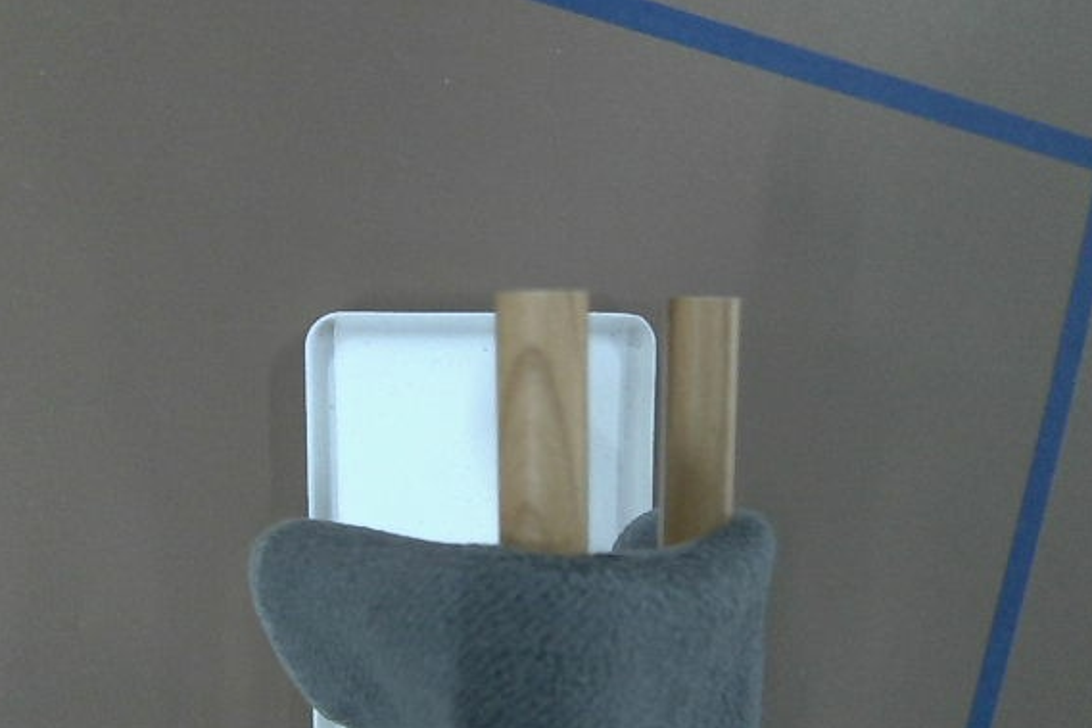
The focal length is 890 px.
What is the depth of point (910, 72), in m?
0.291
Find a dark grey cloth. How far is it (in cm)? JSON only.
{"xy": [551, 711], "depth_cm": 12.4}
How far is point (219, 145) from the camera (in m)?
0.254
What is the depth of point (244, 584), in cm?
26.8
